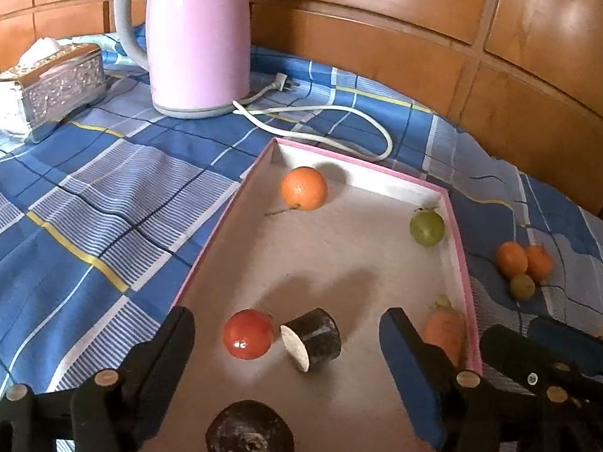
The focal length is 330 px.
If someone said the red tomato @ (248, 332) is nearer the camera than the pink kettle @ (197, 9), would they be right or wrong?
A. wrong
B. right
Answer: B
To grab the green fruit @ (428, 225) from the side while staying clear of the pink kettle @ (197, 9), approach from its right or left side, camera's view?
A. left
B. right
Answer: B
Would the green fruit @ (428, 225) be on the left or right hand side of a person facing the camera head-on?
A. right
B. left
Answer: B
